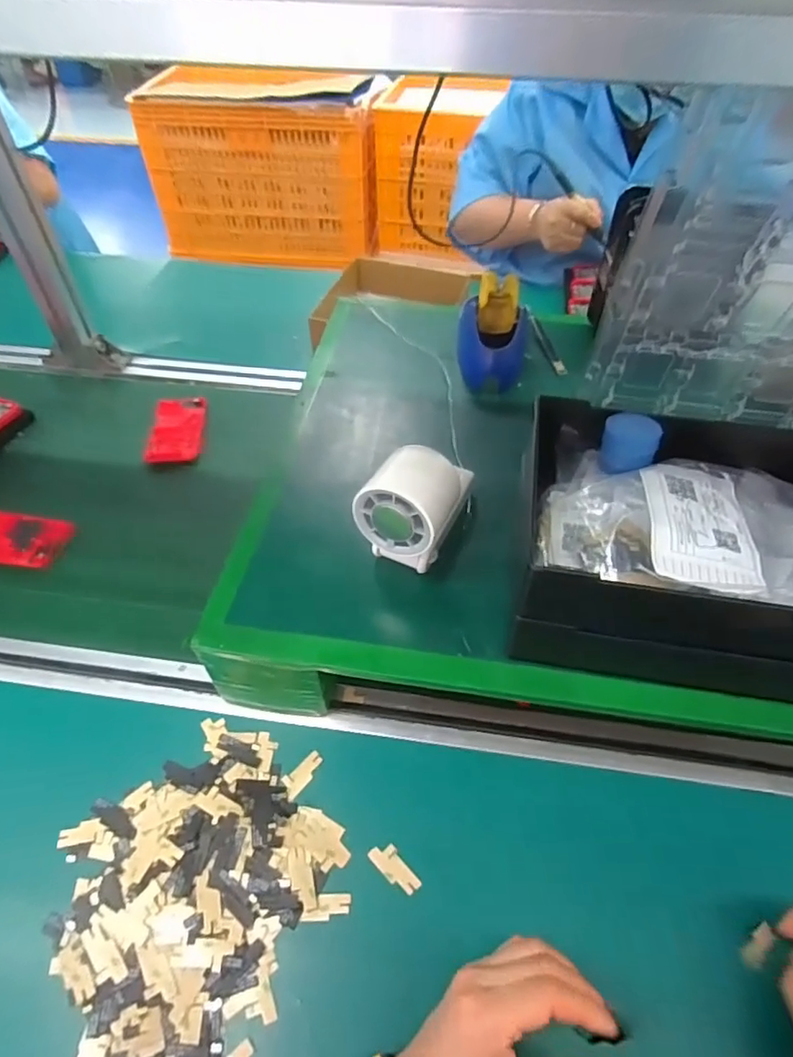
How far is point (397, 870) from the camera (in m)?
0.41
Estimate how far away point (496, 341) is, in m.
0.56
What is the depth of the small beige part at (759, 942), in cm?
38.0
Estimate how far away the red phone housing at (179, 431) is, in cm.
71.9
